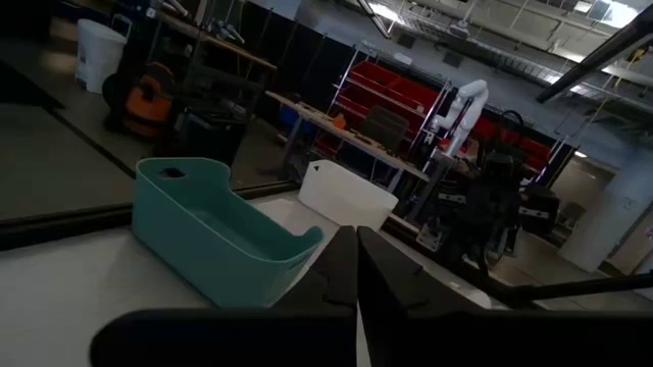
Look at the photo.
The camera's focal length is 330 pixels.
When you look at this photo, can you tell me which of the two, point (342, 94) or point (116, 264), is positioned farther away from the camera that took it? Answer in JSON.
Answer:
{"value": "point (342, 94)"}
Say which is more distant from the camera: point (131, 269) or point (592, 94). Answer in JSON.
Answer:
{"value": "point (592, 94)"}
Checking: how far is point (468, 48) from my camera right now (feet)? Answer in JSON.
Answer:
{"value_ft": 13.7}
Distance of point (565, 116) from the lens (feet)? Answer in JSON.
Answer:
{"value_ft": 13.1}
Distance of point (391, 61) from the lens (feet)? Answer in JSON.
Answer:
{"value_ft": 14.4}
